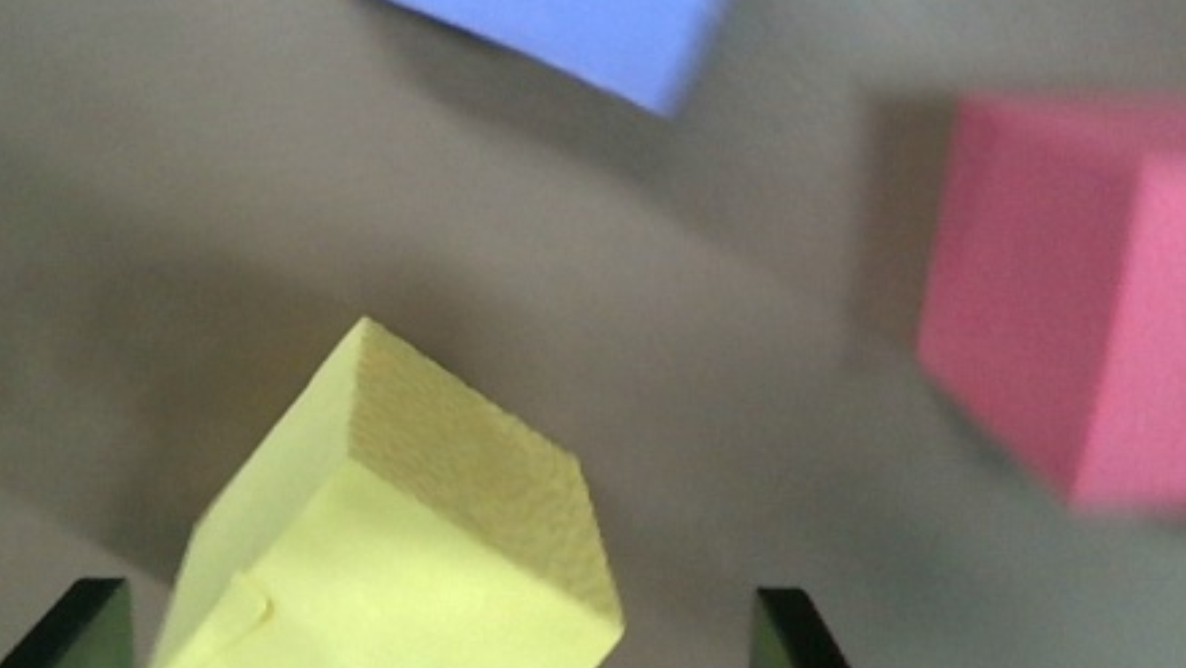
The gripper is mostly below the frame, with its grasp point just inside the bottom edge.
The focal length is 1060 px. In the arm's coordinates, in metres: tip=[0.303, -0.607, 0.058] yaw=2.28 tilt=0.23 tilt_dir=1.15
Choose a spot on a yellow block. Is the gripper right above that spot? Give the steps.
Yellow block: at (381, 598)
Where the gripper would land: (442, 605)
Gap right in the image ≈ -0.009 m
Gap up in the image ≈ 0.001 m
Image right, in the arm's axes = (cos(yaw), sin(yaw)) = (cos(2.28), sin(2.28)) = (-0.651, 0.759)
Image up, in the arm's axes = (-sin(yaw), cos(yaw)) = (-0.759, -0.651)
Move = gap right * image right + gap up * image up = -0.009 * (-0.651, 0.759) + 0.001 * (-0.759, -0.651) = (0.005, -0.007) m
New position = tip + move = (0.303, -0.607) + (0.005, -0.007) = (0.308, -0.614) m
Distance to move = sqrt(0.005^2 + (-0.007)^2) = 0.009 m
Lined up (within 0.02 m)? 0.009 < 0.02, so yes
